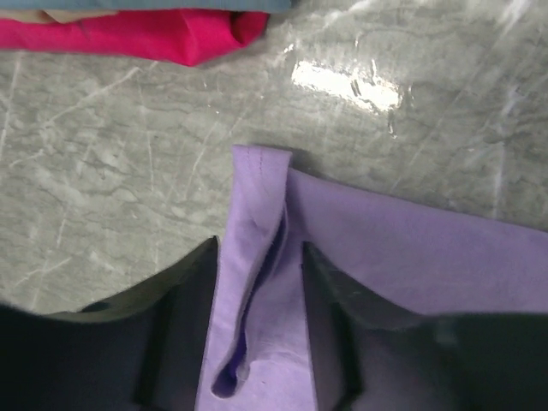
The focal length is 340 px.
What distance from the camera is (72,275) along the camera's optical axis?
257mm

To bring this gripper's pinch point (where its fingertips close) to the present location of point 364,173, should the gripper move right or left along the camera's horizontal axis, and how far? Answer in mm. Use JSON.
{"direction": "right", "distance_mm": 46}

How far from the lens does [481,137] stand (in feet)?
0.415

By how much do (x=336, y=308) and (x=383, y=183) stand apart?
0.084 metres

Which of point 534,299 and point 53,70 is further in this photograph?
point 53,70

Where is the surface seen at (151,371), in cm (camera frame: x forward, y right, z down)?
(7.2, -2.6, 3.5)

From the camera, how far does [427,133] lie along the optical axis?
0.438ft

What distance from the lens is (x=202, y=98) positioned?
0.558ft

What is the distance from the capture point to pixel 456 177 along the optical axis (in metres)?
0.133

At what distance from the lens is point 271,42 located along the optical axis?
0.149m

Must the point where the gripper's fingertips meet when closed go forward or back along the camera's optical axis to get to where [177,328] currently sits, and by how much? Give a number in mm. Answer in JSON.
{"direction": "back", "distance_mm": 60}

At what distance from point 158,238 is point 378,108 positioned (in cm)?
14.7

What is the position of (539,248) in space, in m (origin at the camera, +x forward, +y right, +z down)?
(0.128, 0.103, 0.016)

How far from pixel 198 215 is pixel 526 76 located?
0.159m

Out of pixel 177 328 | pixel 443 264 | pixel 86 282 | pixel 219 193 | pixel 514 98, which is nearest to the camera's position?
pixel 177 328

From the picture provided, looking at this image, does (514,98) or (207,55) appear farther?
(207,55)

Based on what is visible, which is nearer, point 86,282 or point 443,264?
point 443,264

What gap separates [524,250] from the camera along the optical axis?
0.424 ft

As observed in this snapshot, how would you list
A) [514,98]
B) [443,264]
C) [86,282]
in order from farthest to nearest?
1. [86,282]
2. [443,264]
3. [514,98]

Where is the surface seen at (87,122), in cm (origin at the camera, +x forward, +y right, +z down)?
(20.6, -11.5, -5.3)

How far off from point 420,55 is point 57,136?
221mm

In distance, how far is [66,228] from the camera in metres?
0.244

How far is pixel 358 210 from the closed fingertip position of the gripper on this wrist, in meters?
0.046

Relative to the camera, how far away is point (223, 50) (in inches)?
5.54

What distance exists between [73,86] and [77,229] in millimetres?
99

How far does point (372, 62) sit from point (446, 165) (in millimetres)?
51

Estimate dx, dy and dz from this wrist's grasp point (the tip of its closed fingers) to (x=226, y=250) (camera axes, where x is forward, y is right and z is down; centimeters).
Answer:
(3.0, -1.9, 0.5)
